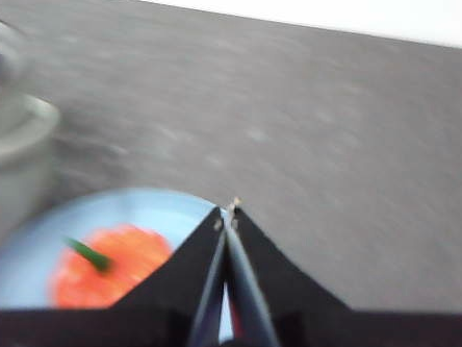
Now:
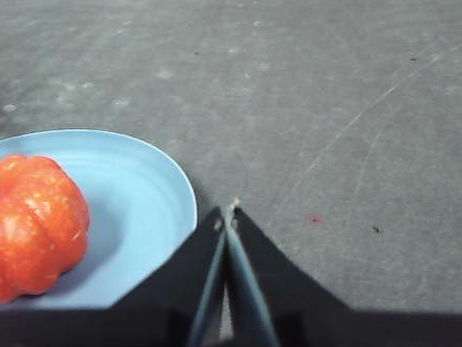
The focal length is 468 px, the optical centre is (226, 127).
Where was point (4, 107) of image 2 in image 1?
[115, 149]
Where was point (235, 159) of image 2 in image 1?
[316, 246]
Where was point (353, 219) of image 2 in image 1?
hidden
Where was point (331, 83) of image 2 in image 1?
[419, 175]
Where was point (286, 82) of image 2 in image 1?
[374, 165]
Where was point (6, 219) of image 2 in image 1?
hidden
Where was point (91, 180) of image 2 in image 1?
hidden
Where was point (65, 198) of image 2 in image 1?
hidden
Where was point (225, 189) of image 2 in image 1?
hidden
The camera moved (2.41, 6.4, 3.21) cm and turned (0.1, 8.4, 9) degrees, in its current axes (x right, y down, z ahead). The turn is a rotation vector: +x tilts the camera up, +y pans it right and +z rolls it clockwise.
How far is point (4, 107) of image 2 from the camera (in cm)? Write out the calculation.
Same point in image 1: (115, 149)
Lens distortion: small
Corrected for the turn = (115, 149) rotated by (-0.1, -8.4, -9) degrees = (45, 174)
Disparity in y = 174 - 107 = 67 px
Pixels from centre = 174 - 127 = 47 px
Depth = (focal length * move down - pixels from centre * move ahead) / disparity = (468 * 6.4 - 47 * 3.21) / 67 = (2995.2 - 150.87) / 67 = 2844.33 / 67 = 42.5 cm
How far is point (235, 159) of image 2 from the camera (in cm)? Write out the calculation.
Same point in image 1: (316, 246)
Lens distortion: small
Corrected for the turn = (316, 246) rotated by (-0.1, -8.4, -9) degrees = (264, 235)
Disparity in y = 235 - 159 = 76 px
Pixels from centre = 235 - 127 = 108 px
Depth = (focal length * move down - pixels from centre * move ahead) / disparity = (468 * 6.4 - 108 * 3.21) / 76 = (2995.2 - 346.68) / 76 = 2648.52 / 76 = 34.8 cm
